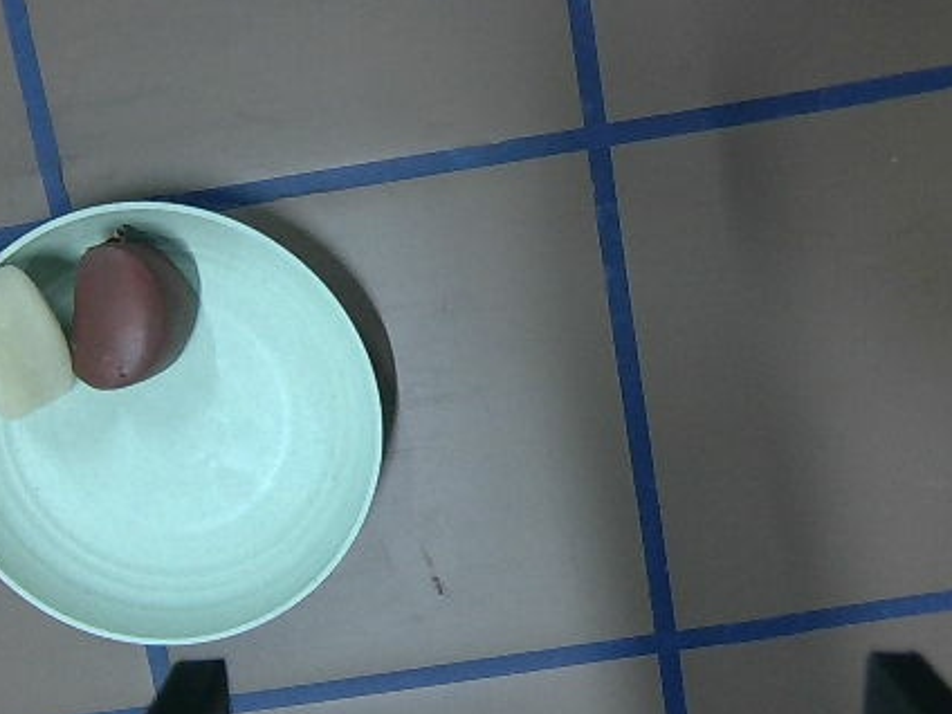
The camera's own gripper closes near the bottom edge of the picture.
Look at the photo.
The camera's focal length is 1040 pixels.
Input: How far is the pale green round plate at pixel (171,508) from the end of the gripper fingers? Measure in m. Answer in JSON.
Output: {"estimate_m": 0.363}
